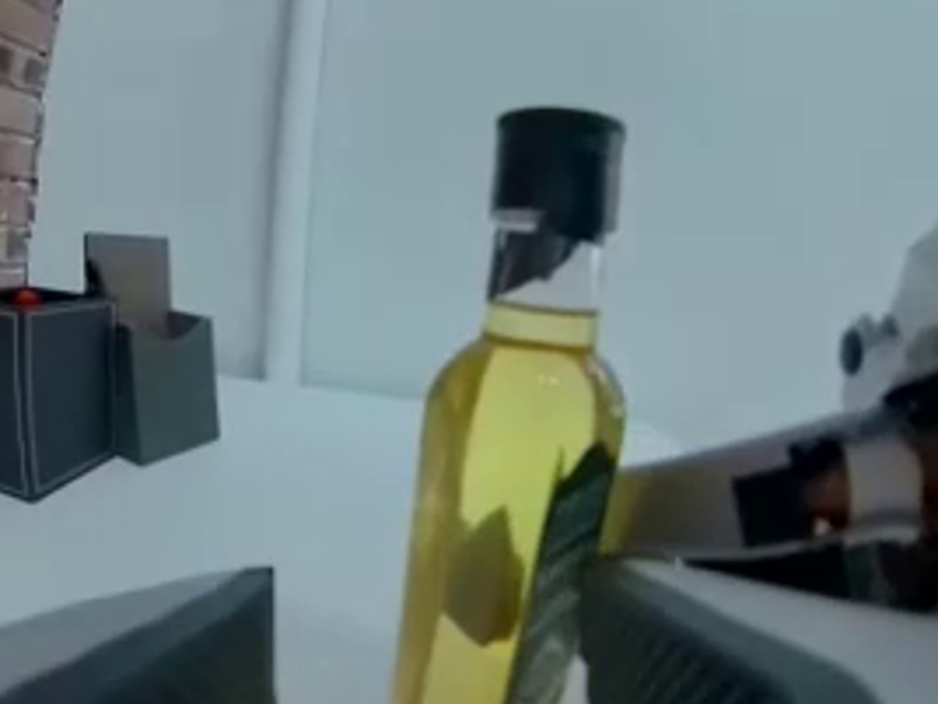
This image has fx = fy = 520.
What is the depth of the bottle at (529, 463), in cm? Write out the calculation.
Real size ≈ 4.5 cm
Edge pixels: (422, 446), (615, 478)
Size in the image = sqrt((615 - 422)^2 + (478 - 446)^2) = 196 px
Depth = focal length * real size / size in the image = 520 * 4.5 / 196 = 11.9 cm
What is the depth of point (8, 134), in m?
0.574
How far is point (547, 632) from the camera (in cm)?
11.3
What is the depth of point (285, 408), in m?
0.509
